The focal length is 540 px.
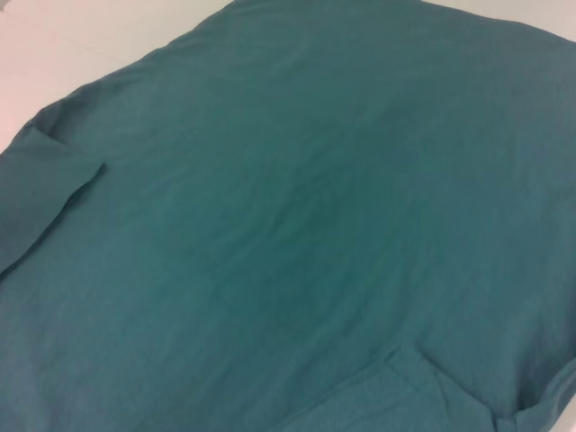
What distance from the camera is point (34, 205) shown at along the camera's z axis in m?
0.45

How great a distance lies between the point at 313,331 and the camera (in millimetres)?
347

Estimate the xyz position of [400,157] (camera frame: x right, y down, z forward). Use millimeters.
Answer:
(90, -50, 458)

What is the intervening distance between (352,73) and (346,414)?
1.167 ft

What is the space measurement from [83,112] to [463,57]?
1.264 ft

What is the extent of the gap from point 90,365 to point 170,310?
0.06 metres

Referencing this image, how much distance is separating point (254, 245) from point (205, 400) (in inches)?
4.73

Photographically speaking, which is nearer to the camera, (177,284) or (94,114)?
(177,284)

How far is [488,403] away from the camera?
1.009 ft

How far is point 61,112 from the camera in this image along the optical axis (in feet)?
1.77

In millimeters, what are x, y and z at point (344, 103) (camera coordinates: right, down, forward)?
(48, -108, 517)

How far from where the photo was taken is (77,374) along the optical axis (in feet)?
1.15

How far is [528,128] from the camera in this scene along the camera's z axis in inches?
18.66

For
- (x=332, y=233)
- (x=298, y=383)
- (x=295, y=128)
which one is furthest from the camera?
(x=295, y=128)

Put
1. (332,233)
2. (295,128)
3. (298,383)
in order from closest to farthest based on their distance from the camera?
(298,383)
(332,233)
(295,128)

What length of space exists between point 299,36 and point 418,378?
0.42m

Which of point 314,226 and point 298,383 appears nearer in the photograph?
point 298,383

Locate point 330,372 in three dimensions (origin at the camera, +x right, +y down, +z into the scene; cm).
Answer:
(2.2, 9.3, 32.7)

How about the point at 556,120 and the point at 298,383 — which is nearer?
the point at 298,383

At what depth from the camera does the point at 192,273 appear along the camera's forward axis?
0.39 meters

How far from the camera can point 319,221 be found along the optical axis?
0.41 meters

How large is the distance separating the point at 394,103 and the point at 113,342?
321mm

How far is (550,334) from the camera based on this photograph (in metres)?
0.33
